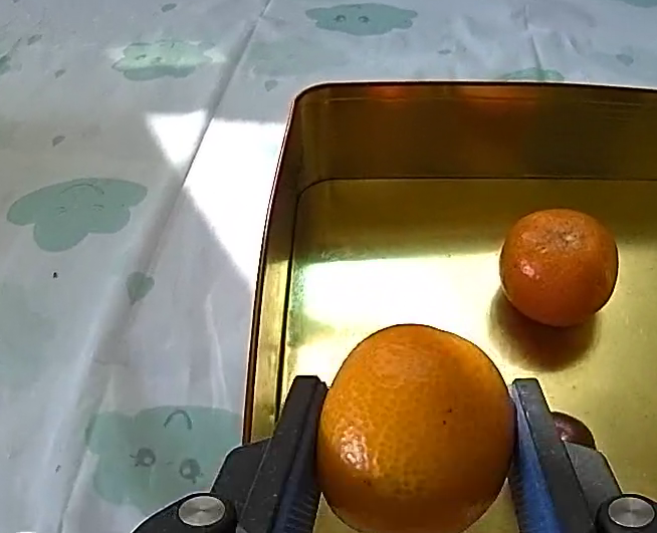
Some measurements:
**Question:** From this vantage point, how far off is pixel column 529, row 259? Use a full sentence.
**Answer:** The camera sees pixel column 529, row 259 at a depth of 192 mm.

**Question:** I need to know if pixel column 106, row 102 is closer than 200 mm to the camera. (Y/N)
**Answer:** N

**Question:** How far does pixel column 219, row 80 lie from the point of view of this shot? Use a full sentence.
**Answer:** By my estimate, pixel column 219, row 80 is 323 mm from the camera.

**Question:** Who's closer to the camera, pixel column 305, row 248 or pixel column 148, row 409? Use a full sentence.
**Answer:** Of pixel column 305, row 248 and pixel column 148, row 409, the one in front from the camera's view is pixel column 148, row 409.

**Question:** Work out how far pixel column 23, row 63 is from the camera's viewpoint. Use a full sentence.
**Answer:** The distance from the camera to pixel column 23, row 63 is 358 mm.

